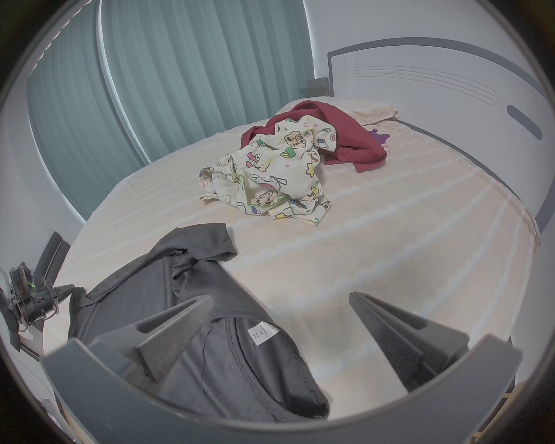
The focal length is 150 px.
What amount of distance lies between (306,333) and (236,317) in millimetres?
82

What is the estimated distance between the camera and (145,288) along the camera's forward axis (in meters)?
0.20

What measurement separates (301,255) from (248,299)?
0.09 metres

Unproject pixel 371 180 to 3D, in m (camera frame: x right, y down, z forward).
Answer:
(0.204, -0.091, 0.286)

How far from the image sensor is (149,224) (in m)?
0.33

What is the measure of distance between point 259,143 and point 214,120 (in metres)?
1.23

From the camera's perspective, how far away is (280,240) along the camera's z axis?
0.22 meters

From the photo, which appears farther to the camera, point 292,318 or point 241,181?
point 241,181

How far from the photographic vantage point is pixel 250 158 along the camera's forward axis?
31.2 cm

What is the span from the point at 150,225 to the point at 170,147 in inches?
51.52

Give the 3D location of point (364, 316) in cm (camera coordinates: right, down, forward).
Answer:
(5.1, 5.5, 7.1)

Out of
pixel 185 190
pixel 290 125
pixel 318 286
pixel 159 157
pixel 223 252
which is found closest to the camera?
pixel 318 286

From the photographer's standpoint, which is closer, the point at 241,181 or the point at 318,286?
the point at 318,286

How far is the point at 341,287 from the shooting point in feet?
0.53

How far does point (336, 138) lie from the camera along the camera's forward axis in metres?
0.32

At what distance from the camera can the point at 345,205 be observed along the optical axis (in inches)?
9.79

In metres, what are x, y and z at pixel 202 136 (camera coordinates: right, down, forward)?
(-0.699, -0.804, 1.203)

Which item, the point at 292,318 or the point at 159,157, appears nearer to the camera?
the point at 292,318

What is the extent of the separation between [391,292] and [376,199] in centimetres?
17.1

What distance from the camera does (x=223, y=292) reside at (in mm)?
164

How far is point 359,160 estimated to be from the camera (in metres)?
0.33

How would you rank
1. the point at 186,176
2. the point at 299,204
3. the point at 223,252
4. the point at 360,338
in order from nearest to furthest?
the point at 360,338 < the point at 223,252 < the point at 299,204 < the point at 186,176

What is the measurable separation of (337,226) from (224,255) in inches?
7.03
